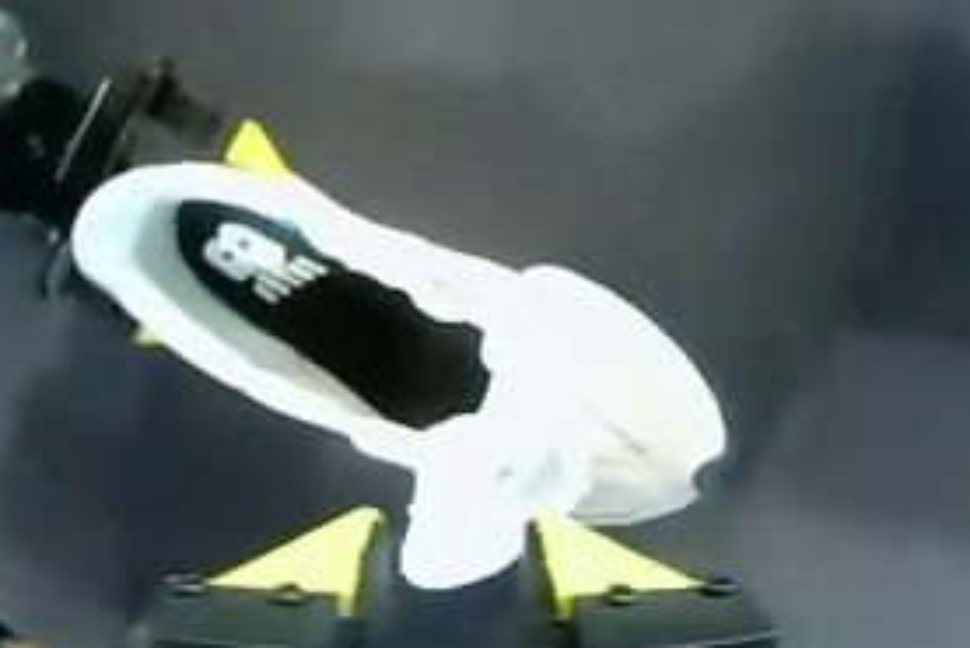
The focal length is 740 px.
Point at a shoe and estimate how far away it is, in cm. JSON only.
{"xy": [527, 397], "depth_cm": 25.0}
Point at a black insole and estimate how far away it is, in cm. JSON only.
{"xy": [418, 373], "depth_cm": 33.3}
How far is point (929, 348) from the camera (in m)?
0.31
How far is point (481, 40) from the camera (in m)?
0.36
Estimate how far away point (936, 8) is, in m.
0.31
